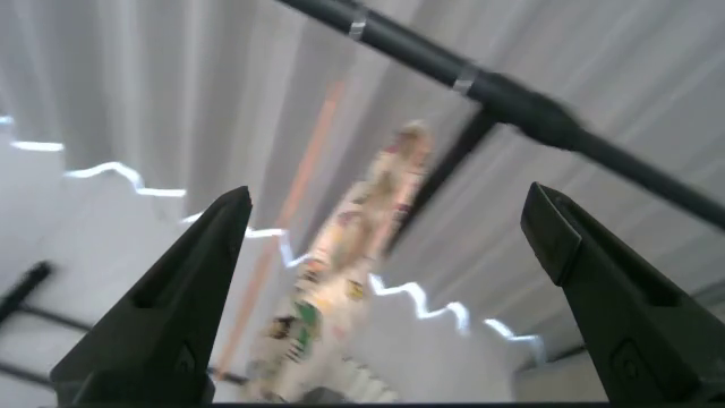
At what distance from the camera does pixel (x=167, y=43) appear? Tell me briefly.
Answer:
I'd say 93 centimeters.
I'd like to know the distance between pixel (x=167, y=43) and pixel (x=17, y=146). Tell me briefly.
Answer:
Roughly 75 centimeters.
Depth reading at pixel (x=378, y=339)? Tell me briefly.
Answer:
134 centimeters, roughly.
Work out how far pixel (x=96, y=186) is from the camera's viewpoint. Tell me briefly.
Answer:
125 centimeters from the camera.
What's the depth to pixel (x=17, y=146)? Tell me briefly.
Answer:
Pixel (x=17, y=146) sits about 122 centimeters away.
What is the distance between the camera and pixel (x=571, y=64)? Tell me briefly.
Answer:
Its depth is about 81 centimeters.
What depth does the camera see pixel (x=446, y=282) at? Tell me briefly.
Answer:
About 143 centimeters from the camera.
